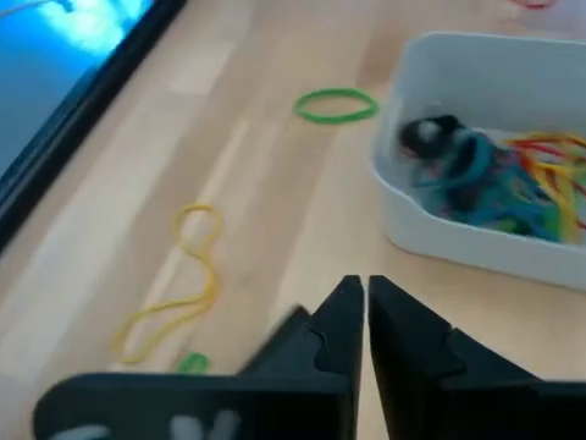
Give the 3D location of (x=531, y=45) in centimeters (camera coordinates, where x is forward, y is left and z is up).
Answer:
(24.9, -15.6, 11.4)

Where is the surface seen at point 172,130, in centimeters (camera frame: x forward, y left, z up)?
(37.9, 11.3, 8.4)

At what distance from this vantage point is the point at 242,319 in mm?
270

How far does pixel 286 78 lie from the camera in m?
0.39

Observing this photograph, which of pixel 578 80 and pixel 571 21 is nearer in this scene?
pixel 578 80

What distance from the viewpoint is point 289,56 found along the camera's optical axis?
16.08 inches

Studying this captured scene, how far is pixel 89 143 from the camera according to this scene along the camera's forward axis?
0.39 metres

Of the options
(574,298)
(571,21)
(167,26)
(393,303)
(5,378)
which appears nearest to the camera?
(393,303)

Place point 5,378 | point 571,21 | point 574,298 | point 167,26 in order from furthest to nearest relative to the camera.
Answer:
point 167,26
point 571,21
point 5,378
point 574,298

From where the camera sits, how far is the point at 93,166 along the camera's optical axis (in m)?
0.37

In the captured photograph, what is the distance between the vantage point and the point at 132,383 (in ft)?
0.12

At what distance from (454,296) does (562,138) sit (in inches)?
6.02

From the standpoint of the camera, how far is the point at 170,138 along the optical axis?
0.37 m

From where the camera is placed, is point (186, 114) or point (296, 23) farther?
point (296, 23)

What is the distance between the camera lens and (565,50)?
0.801 ft

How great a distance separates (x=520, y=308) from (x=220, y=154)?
0.26 metres

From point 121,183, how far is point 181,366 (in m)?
0.17

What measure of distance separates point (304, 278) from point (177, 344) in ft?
0.32

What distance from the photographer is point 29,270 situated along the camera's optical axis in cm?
32.3

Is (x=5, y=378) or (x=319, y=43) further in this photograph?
(x=319, y=43)

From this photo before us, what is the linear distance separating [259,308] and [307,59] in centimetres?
26.1

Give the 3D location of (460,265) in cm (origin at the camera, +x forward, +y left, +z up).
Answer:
(26.2, -11.4, -3.1)
